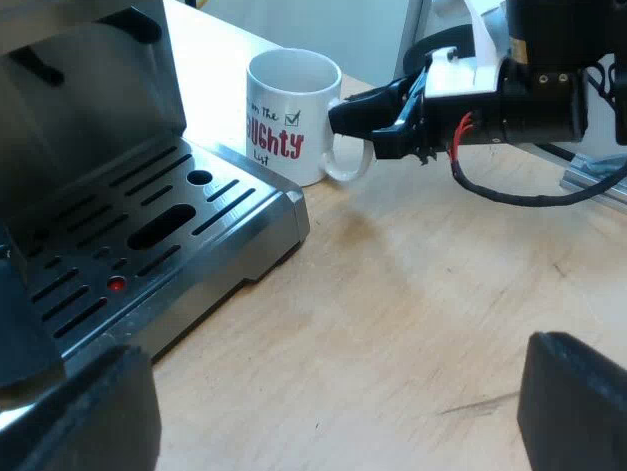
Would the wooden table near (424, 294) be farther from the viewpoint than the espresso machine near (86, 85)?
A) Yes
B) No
A)
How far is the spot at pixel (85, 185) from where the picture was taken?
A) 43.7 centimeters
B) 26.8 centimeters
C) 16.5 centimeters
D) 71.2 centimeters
A)
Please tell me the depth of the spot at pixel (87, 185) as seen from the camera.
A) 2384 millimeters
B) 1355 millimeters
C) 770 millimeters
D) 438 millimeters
D)
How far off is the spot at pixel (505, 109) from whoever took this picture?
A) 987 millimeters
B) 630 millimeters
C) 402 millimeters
C)
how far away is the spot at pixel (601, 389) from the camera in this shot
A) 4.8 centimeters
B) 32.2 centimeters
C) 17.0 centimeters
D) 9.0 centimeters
D)
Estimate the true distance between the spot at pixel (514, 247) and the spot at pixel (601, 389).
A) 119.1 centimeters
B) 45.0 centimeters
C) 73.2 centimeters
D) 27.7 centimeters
B)
